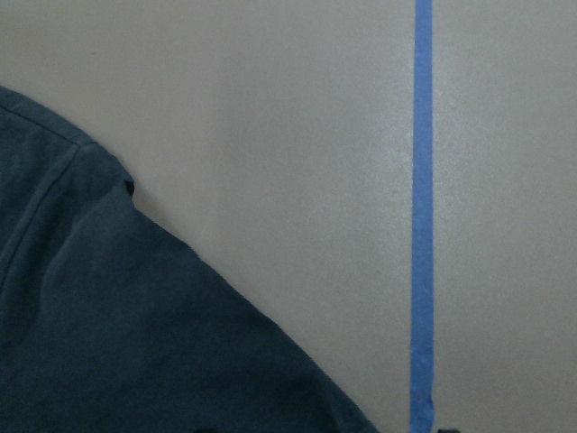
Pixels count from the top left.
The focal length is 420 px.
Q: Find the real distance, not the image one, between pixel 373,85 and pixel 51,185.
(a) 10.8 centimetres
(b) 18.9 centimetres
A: (b)
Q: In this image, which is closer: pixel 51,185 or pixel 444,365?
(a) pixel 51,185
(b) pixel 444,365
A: (b)
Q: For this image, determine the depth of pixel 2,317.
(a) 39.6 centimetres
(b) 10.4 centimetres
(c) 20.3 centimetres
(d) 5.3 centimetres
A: (c)
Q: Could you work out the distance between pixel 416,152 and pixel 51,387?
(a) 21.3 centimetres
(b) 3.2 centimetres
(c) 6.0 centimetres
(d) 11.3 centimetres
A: (a)
